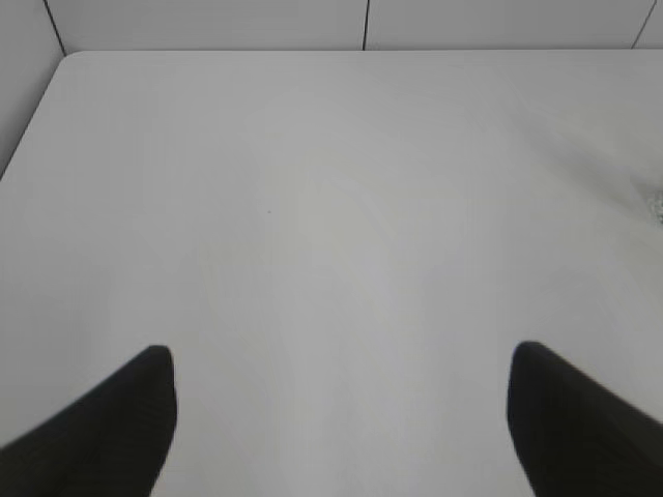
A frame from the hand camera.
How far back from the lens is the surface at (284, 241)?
approx. 18.7 in
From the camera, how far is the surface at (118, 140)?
approx. 22.3 in
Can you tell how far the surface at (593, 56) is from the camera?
approx. 28.7 in
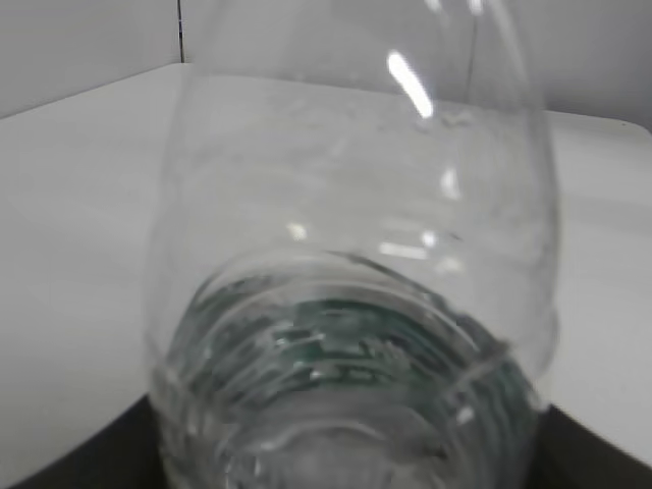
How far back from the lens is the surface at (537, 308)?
approx. 10.5 in
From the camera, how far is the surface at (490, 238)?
approx. 12.9 in
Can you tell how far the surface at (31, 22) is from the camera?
approx. 18.2 in
